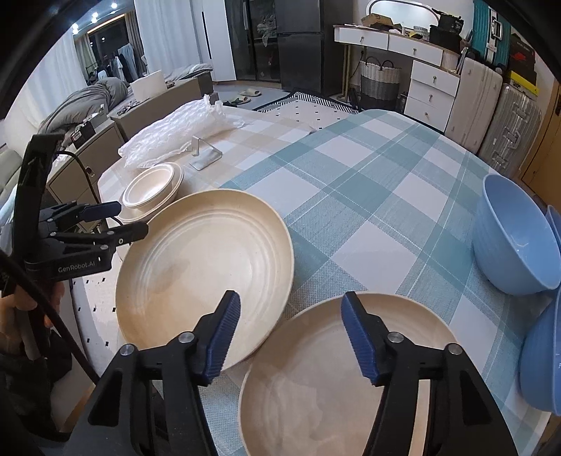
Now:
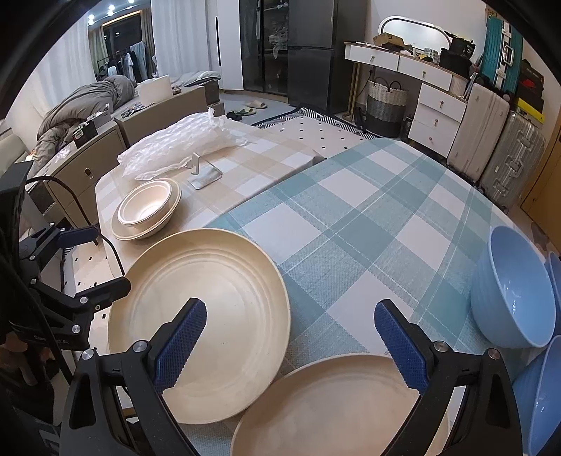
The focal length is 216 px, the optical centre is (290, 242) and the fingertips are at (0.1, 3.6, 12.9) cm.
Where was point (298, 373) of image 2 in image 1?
[302, 316]
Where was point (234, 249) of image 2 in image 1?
[239, 207]
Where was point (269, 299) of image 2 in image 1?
[274, 248]
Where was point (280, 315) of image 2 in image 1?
[284, 262]
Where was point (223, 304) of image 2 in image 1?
[229, 257]
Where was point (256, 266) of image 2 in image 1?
[260, 220]
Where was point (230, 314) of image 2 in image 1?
[236, 264]
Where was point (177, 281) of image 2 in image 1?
[187, 240]
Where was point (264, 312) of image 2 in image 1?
[269, 261]
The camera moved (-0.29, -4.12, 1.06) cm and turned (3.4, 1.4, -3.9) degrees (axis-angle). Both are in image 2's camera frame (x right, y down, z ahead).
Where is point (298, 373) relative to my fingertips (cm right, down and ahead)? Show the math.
Same point in image 1: (302, 316)
Lens distortion: too large to triangulate
Depth by eye ≈ 16.2 cm
Right of the camera ≈ 0.7 cm
Down from the camera ≈ 11.3 cm
From the fingertips = (right, down, depth) - fingertips = (0.7, 11.3, 16.2) - (0.1, 3.6, 12.9) = (0.6, 7.7, 3.3) cm
Would closing now pinch that exact spot? no
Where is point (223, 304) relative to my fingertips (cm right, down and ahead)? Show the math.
Same point in image 1: (229, 257)
Lens distortion: too large to triangulate
Depth by eye ≈ 22.1 cm
Right of the camera ≈ -7.3 cm
Down from the camera ≈ 6.8 cm
From the fingertips = (right, down, depth) - fingertips = (-7.3, 6.8, 22.1) - (0.1, 3.6, 12.9) = (-7.4, 3.2, 9.2) cm
Would closing now pinch that exact spot? no
